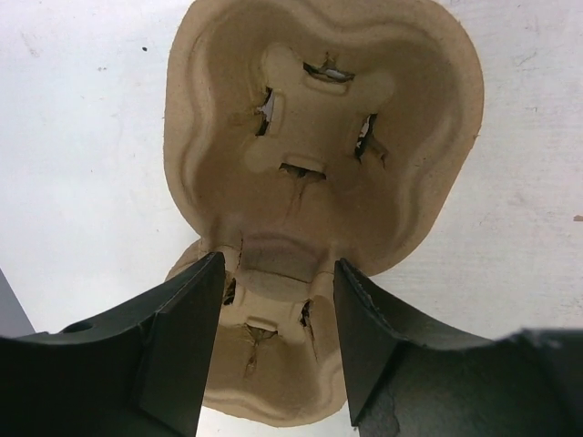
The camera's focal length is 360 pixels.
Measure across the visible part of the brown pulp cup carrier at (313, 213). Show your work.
Real size ≈ 9.9 cm
Edges: (181, 213), (438, 213)
Size in pixels = 438 - 181 = 257 px
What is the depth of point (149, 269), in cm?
25.2
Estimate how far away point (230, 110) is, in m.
0.136
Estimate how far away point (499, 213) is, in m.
0.195
